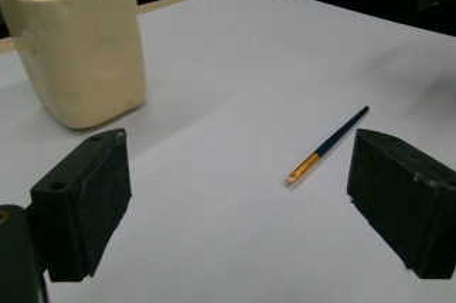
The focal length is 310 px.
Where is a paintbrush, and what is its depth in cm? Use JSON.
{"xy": [327, 145], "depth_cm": 26.3}
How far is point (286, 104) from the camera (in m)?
0.319
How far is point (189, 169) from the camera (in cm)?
24.3
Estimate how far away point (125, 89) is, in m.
0.269
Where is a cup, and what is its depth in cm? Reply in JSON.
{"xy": [78, 46], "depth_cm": 21.8}
